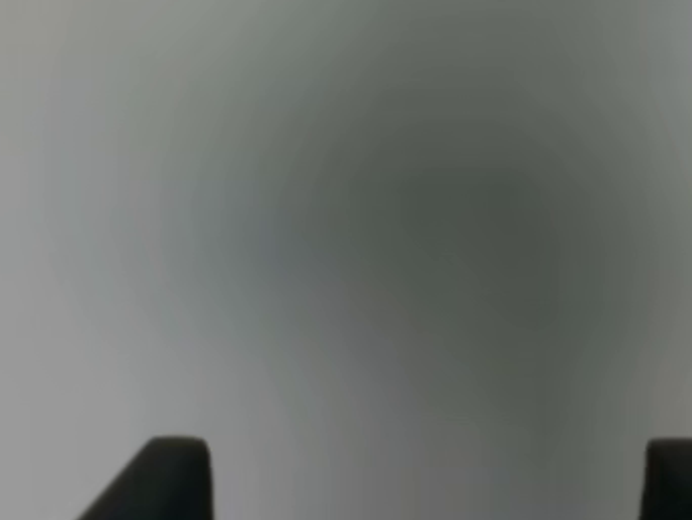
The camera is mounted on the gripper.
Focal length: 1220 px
1. What's the camera depth reading for the spot at pixel [413, 79]?
36.6cm
2. What's the depth to the spot at pixel [577, 92]?
36.2cm
3. How far is the spot at pixel [492, 55] from where the picture was taken?
36.6cm
4. Distance of the spot at pixel [577, 92] relative to the spot at pixel [413, 79]?
4.9cm
5. the depth at the spot at pixel [421, 247]?
35.4cm
6. At what distance from the camera does the spot at pixel [294, 152] appear?
36.3cm
